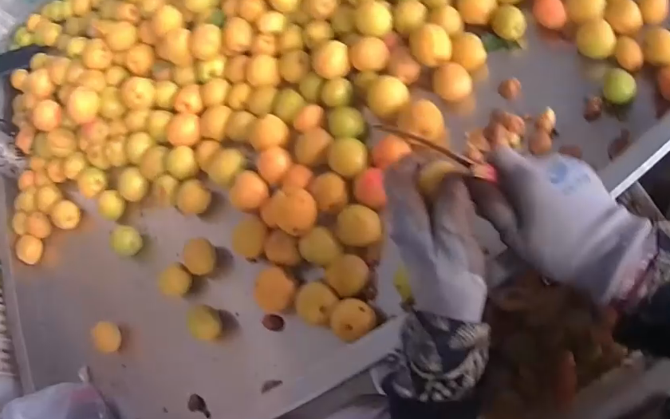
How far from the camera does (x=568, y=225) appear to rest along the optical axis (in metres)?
0.302

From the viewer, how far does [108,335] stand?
58.4 centimetres

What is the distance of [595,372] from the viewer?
63.1 cm

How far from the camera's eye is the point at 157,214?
663 millimetres

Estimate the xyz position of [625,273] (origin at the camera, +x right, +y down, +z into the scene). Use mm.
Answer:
(195, 48, 287)

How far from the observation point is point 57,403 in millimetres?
535

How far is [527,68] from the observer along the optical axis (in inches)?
20.91

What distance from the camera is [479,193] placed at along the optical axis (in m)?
0.336

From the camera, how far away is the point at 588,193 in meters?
0.307

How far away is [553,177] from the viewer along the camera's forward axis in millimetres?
307
